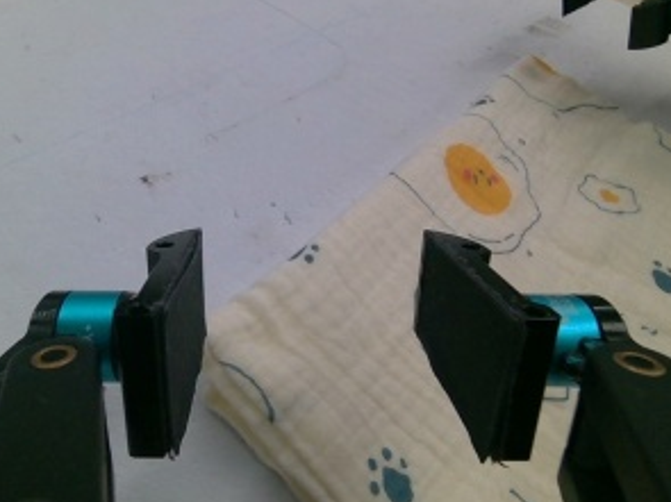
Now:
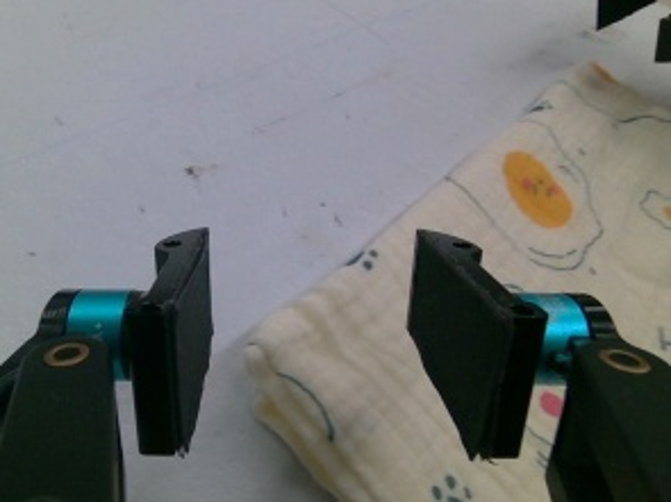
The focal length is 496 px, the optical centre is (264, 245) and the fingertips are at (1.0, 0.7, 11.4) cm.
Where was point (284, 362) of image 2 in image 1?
[226, 352]
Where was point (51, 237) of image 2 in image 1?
[10, 249]
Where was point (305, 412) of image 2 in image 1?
[247, 396]
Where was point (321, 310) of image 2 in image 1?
[264, 302]
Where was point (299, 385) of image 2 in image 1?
[239, 371]
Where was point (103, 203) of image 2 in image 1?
[61, 214]
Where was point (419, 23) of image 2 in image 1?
[370, 26]
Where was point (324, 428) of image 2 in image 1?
[264, 410]
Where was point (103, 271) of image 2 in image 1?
[62, 279]
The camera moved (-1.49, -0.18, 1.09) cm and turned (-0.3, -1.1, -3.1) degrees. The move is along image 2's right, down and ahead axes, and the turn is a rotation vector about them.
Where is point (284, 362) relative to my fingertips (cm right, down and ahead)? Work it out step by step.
Same point in image 1: (226, 352)
Lens distortion: small
Without the rotation = (226, 352) rotated by (0.3, 1.1, 3.1) degrees = (230, 347)
Disparity in x = 230 - 284 = -54 px
Pixels from centre = 230 - 264 = -34 px
Depth = (focal length · move right - pixels from centre · move ahead) / disparity = (496 · (-1.49) - (-34) · 1.09) / (-54) = (-739.04 - (-37.06)) / (-54) = -701.98 / (-54) = 13.0 cm
Right of the camera = (x - centre x) · depth / focal length = (284 - 264) · 13.0 / 496 = 0.5 cm
Down from the camera = (y - centre y) · depth / focal length = (362 - 245) · 13.0 / 496 = 3.1 cm
From the fingertips = (right, down, depth) - fingertips = (0.5, 3.1, 13.0) - (1.0, 0.7, 11.4) = (-0.5, 2.4, 1.6) cm
Would closing now pinch that exact spot? no
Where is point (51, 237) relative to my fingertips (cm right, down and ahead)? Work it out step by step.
Same point in image 1: (10, 249)
Lens distortion: small
Without the rotation = (10, 249) rotated by (0.3, 1.1, 3.1) degrees = (22, 233)
Disparity in x = 22 - 51 = -29 px
Pixels from centre = 22 - 264 = -242 px
Depth = (focal length · move right - pixels from centre · move ahead) / disparity = (496 · (-1.49) - (-242) · 1.09) / (-29) = (-739.04 - (-263.78)) / (-29) = -475.26 / (-29) = 16.4 cm
Right of the camera = (x - centre x) · depth / focal length = (51 - 264) · 16.4 / 496 = -7.0 cm
Down from the camera = (y - centre y) · depth / focal length = (237 - 245) · 16.4 / 496 = -0.3 cm
From the fingertips = (right, down, depth) - fingertips = (-7.0, -0.3, 16.4) - (1.0, 0.7, 11.4) = (-8.0, -1.0, 5.0) cm
Would closing now pinch that exact spot? no
